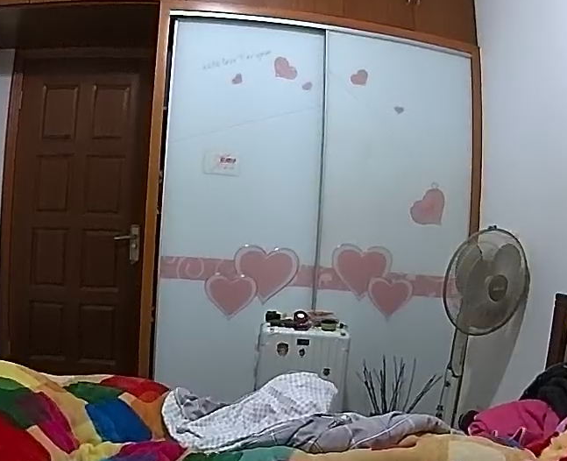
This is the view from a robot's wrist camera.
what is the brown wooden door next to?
the wardrobe with sliding doors
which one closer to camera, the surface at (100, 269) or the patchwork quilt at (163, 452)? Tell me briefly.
The patchwork quilt at (163, 452) is in front.
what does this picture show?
a bedroom with a colorful bedspread and crumpled clothes in front, and a white sliding wardrobe with pink hearts, a brown door, a suitcase and a standing fan behind.
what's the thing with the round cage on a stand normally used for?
it's a fan, used for blowing air around to cool people or a room.
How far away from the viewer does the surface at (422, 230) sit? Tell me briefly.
2.49m.
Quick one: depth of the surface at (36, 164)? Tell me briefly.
Somewhere near 2.80m.
